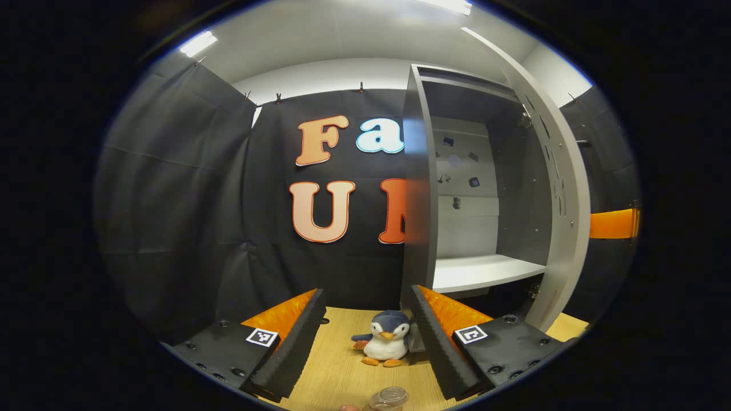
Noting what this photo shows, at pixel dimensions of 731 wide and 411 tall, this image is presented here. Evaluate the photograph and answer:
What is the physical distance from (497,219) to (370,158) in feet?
2.00

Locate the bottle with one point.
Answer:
(388, 398)

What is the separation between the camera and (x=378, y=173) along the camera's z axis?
0.78 m

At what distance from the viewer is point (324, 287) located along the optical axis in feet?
2.52

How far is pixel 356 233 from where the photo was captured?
75.9 centimetres

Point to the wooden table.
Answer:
(337,371)

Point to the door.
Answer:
[562, 188]

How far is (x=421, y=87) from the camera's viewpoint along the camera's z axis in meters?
0.33

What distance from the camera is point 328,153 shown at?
0.82 metres

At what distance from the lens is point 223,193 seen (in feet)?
2.17

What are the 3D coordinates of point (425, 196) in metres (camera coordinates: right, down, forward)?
(0.122, -0.027, 0.349)

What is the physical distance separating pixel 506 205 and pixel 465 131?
1.227 feet

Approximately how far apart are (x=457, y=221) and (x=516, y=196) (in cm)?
24.2

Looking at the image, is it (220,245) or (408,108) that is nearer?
(408,108)

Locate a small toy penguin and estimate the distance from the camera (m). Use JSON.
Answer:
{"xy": [385, 345], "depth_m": 0.353}

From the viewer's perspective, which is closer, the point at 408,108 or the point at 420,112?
the point at 420,112

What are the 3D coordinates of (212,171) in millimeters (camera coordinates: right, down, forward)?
(-673, -183, 589)

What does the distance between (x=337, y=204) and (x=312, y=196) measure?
0.13 m

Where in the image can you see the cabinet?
(420, 188)

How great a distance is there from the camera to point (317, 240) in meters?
0.78

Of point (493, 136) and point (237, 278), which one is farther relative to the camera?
point (237, 278)

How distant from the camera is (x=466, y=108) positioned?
488 millimetres
